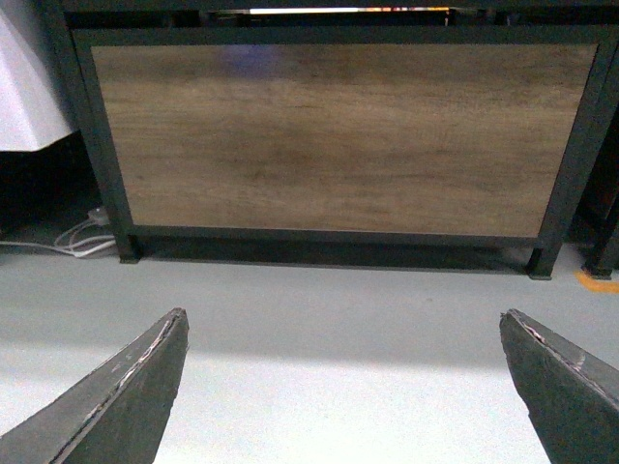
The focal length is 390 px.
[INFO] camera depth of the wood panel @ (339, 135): 77.5cm
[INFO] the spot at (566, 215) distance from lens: 83.9cm
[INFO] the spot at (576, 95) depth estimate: 70.9cm
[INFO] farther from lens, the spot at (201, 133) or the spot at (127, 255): the spot at (127, 255)
